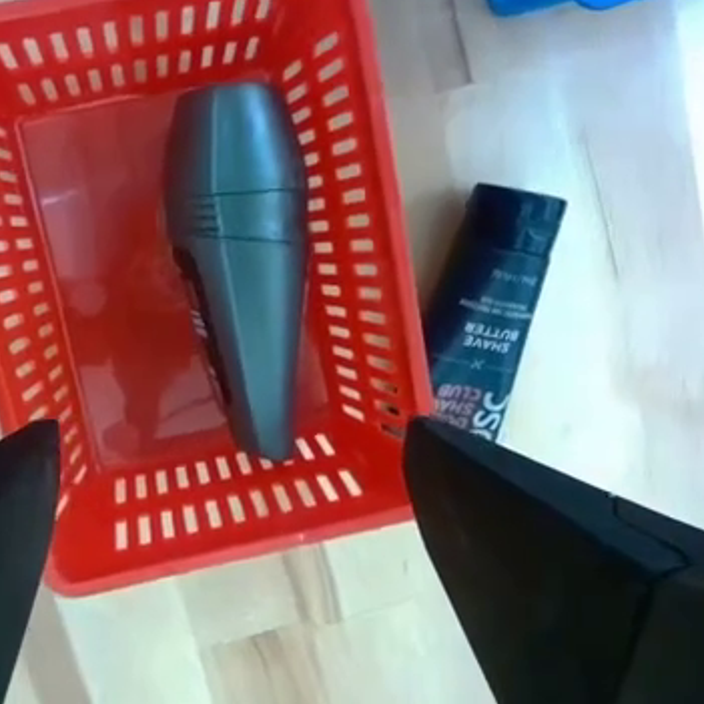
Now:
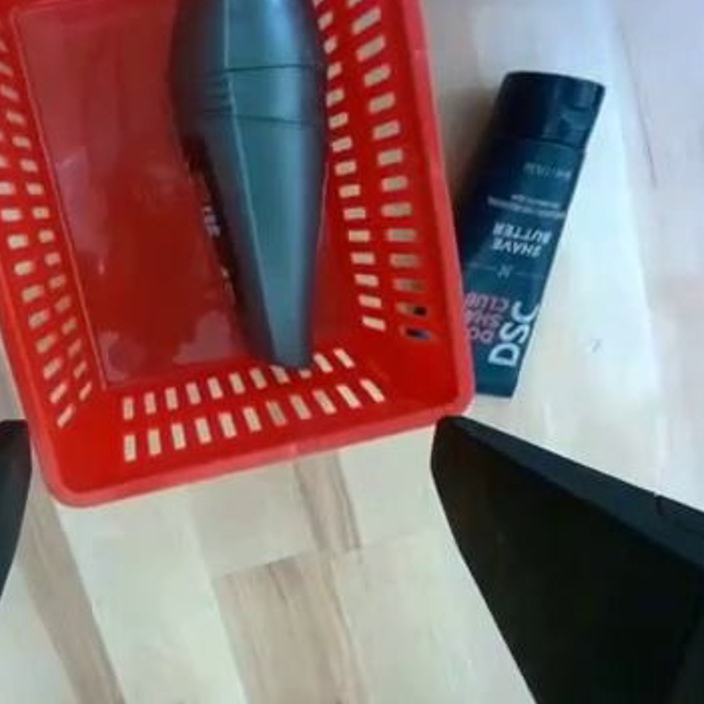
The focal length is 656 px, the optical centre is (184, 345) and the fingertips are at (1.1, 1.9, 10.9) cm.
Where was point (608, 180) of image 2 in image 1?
[573, 281]
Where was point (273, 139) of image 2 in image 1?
[257, 256]
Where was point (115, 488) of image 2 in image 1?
[106, 578]
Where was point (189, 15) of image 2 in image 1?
[180, 139]
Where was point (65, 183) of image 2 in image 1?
[62, 275]
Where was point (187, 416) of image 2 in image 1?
[176, 502]
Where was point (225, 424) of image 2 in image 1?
[211, 512]
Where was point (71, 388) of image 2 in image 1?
[66, 473]
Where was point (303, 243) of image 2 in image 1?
[286, 344]
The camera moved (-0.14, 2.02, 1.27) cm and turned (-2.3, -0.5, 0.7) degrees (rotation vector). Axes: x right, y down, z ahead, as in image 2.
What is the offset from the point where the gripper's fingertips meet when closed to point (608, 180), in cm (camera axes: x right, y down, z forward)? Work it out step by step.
Same point in image 1: (573, 281)
Lens distortion: small
Corrected for the turn = (573, 281) rotated by (2.3, 0.5, -0.7) degrees = (582, 249)
Parallax in y = 249 − 180 = 69 px
Pixels from centre = 249 − 345 = -96 px
Depth = (focal length × move down − pixels from centre × move ahead) / parallax = (656 × 2.02 − (-96) × 1.27) / 69 = (1325.12 − (-121.92)) / 69 = 1447.04 / 69 = 21.0 cm
Right of the camera ≈ 13.8 cm
Down from the camera ≈ -5.4 cm
Offset = (right, down, depth) − fingertips = (13.8, -5.4, 21.0) − (1.1, 1.9, 10.9) = (12.7, -7.3, 10.1) cm
Between the fingers? no
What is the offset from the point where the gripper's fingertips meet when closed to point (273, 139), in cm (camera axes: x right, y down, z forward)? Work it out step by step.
Same point in image 1: (257, 256)
Lens distortion: small
Corrected for the turn = (257, 256) rotated by (2.3, 0.5, -0.7) degrees = (262, 228)
Parallax in y = 228 − 139 = 89 px
Pixels from centre = 228 − 345 = -117 px
Depth = (focal length × move down − pixels from centre × move ahead) / parallax = (656 × 2.02 − (-117) × 1.27) / 89 = (1325.12 − (-148.59)) / 89 = 1473.71 / 89 = 16.6 cm
Right of the camera = (x − centre x) × depth / focal length = (273 − 184) × 16.6 / 656 = 2.3 cm
Down from the camera = (y − centre y) × depth / focal length = (139 − 345) × 16.6 / 656 = -5.2 cm
Offset = (right, down, depth) − fingertips = (2.3, -5.2, 16.6) − (1.1, 1.9, 10.9) = (1.2, -7.1, 5.7) cm
Between the fingers? no
